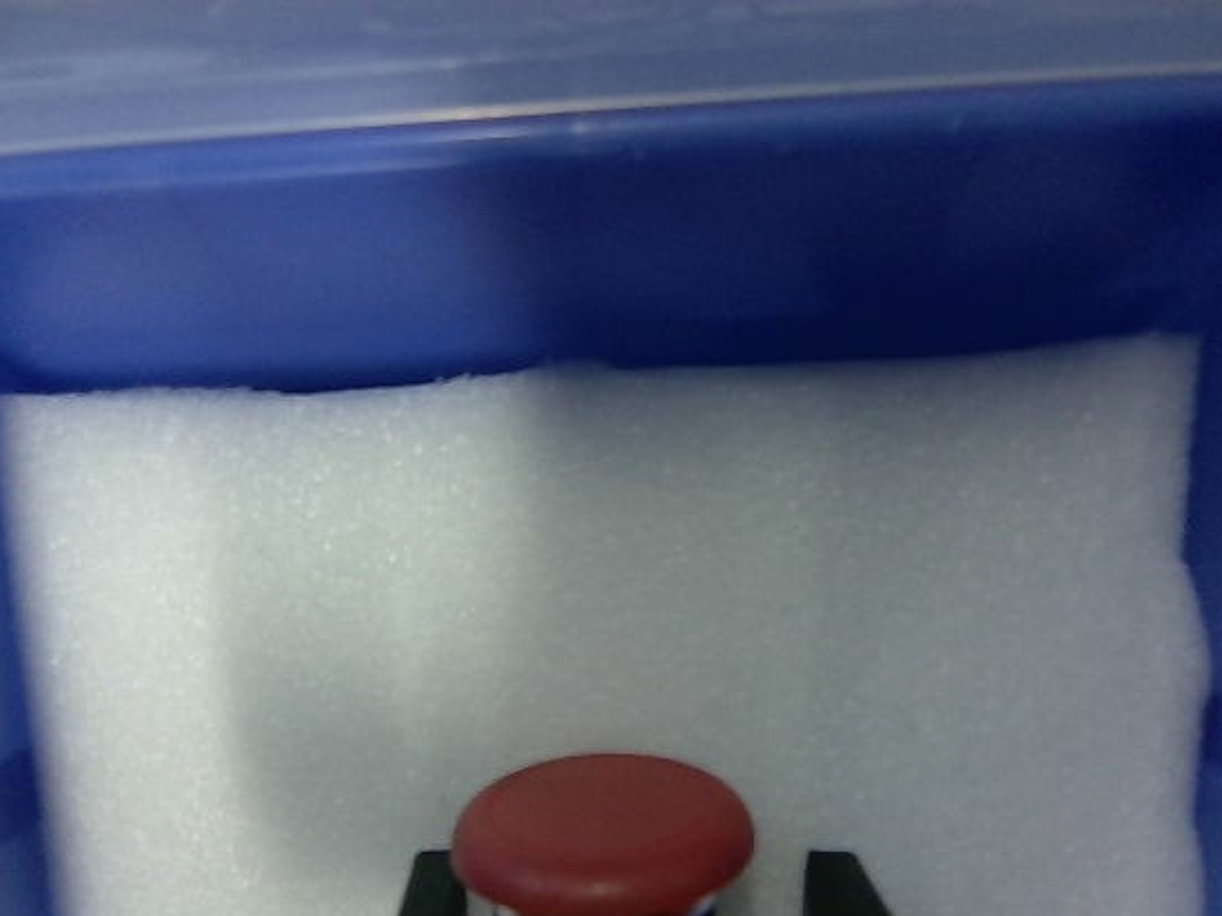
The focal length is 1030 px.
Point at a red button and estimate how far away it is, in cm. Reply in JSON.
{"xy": [595, 843], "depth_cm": 12.2}
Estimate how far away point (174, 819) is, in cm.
15.3
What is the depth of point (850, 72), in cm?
11.1
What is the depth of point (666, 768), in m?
0.14
